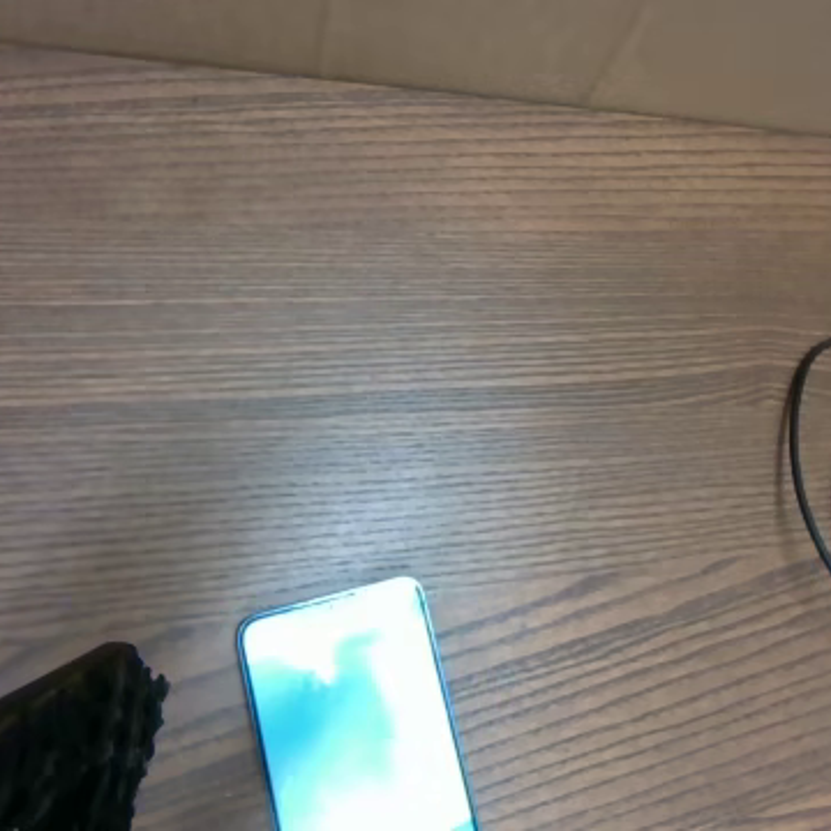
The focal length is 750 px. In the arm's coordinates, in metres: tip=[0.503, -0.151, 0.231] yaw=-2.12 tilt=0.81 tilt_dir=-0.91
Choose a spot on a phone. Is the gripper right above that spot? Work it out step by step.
Phone: at (342, 672)
Going straight down, the gripper lands at: (316, 649)
Offset right in the image: about 0.010 m
Offset up in the image: about -0.009 m
Image right, in the arm's axes = (cos(yaw), sin(yaw)) = (cos(-2.12), sin(-2.12)) = (-0.522, -0.853)
Image up, in the arm's axes = (-sin(yaw), cos(yaw)) = (0.853, -0.522)
Move = offset right * image right + offset up * image up = 0.010 * (-0.522, -0.853) + (-0.009) * (0.853, -0.522) = (-0.013, -0.004) m
New position = tip + move = (0.503, -0.151) + (-0.013, -0.004) = (0.490, -0.155) m
Length of the move = sqrt((-0.013)^2 + (-0.004)^2) = 0.014 m
Lined up (within 0.02 m)? 0.014 < 0.02, so yes
